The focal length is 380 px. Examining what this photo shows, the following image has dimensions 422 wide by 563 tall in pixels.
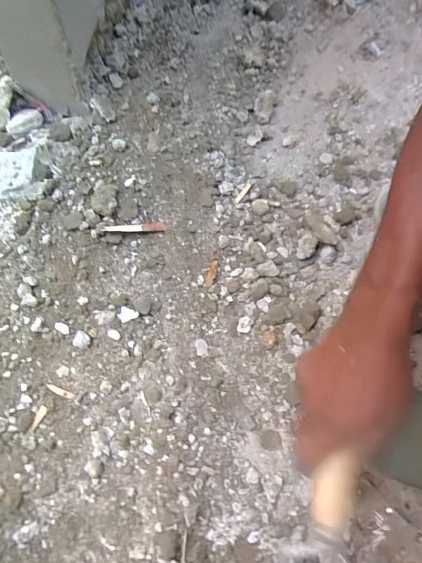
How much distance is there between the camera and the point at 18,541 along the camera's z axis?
15.42 inches

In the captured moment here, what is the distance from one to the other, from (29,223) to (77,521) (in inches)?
14.69

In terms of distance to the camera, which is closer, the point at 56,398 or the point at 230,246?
the point at 56,398

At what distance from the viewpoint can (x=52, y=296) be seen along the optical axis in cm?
49.3

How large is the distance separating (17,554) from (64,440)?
0.113 m

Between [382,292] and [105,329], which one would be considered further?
[105,329]

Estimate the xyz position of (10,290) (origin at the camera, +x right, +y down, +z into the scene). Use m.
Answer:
(-0.264, 0.011, 0.495)

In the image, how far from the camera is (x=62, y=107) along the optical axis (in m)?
0.559

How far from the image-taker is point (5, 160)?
1.752ft

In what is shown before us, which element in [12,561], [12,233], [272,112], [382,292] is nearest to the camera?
[382,292]

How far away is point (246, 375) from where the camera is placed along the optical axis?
1.554 feet

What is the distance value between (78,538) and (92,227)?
0.363m

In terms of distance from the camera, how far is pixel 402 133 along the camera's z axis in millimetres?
581

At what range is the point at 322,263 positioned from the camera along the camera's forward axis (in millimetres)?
530

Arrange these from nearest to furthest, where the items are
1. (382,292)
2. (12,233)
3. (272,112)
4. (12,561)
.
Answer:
(382,292), (12,561), (12,233), (272,112)

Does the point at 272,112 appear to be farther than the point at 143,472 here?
Yes

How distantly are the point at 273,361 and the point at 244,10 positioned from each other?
581mm

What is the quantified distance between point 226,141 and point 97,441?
44.3 cm

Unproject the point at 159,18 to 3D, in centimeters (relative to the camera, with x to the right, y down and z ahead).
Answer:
(-8.5, -43.3, 62.0)

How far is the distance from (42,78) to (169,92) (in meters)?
0.181

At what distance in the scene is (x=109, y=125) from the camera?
21.82 inches

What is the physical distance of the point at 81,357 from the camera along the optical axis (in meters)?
0.471

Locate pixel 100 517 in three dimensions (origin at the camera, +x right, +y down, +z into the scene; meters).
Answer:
(-0.120, 0.255, 0.406)
